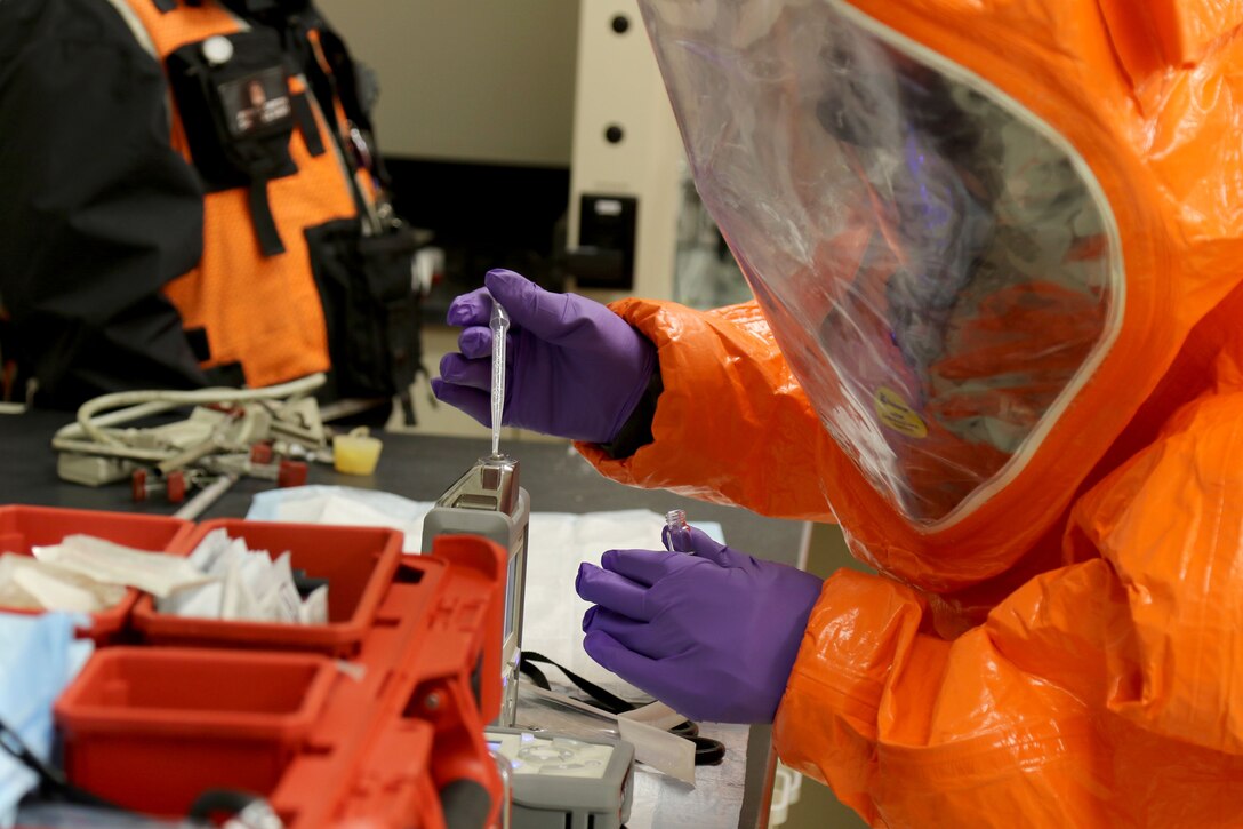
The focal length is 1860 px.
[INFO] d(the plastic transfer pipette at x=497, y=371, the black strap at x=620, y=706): 0.9 feet
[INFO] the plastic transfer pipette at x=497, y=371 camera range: 4.1 feet
